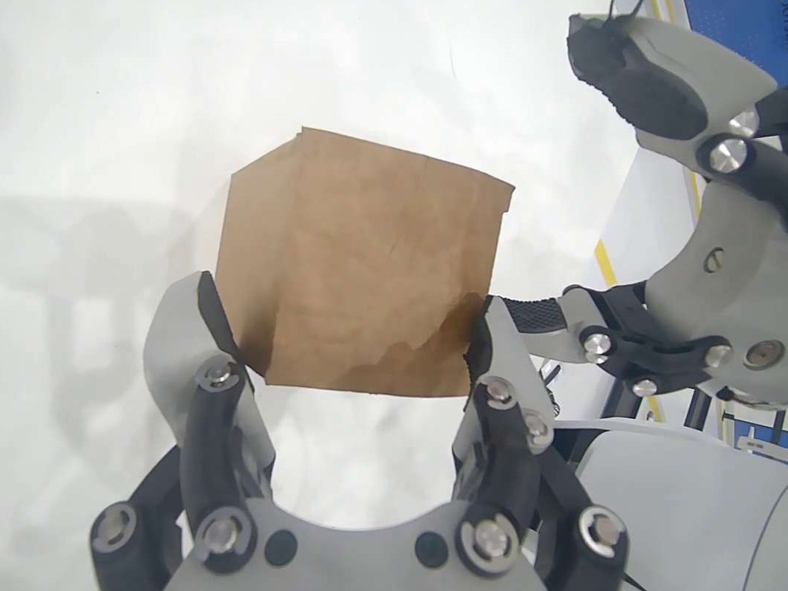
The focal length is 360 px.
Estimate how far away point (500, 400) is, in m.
0.087
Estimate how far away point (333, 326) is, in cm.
10.8
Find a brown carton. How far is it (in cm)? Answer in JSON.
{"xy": [365, 236], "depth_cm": 10.9}
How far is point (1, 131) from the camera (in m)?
0.120
